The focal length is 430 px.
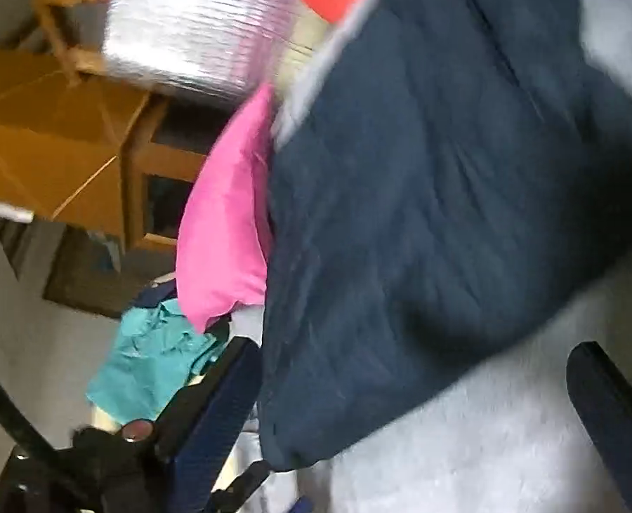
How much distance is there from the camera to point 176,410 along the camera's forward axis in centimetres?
8.6

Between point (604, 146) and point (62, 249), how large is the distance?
16.680 feet

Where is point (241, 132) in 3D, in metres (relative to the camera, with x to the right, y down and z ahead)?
(-0.136, -0.213, 0.731)

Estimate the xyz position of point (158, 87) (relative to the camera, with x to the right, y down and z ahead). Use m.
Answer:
(-0.464, -0.456, 1.097)

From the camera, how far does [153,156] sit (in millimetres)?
1061

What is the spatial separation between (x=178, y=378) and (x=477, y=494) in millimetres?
927

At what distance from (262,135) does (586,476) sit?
71.2cm

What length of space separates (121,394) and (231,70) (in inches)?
34.89

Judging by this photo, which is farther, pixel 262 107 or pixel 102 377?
pixel 102 377

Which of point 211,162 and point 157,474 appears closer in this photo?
point 157,474

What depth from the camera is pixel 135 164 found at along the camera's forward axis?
1060mm

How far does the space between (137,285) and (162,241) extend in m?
3.282

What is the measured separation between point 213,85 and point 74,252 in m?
4.018

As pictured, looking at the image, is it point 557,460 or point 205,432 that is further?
point 557,460

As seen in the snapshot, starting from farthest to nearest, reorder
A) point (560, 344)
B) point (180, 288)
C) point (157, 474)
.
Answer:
point (180, 288) → point (560, 344) → point (157, 474)

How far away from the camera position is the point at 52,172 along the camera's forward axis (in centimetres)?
108.6

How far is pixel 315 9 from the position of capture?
74.2 centimetres

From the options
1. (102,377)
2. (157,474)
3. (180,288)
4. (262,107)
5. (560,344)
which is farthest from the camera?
(102,377)

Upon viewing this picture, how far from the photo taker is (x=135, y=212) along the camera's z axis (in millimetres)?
1202

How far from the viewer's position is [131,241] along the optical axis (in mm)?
1306

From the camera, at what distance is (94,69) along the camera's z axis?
1097mm

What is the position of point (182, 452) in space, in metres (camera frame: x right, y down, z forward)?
(-0.028, 0.038, 0.077)

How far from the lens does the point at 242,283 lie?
2.238ft
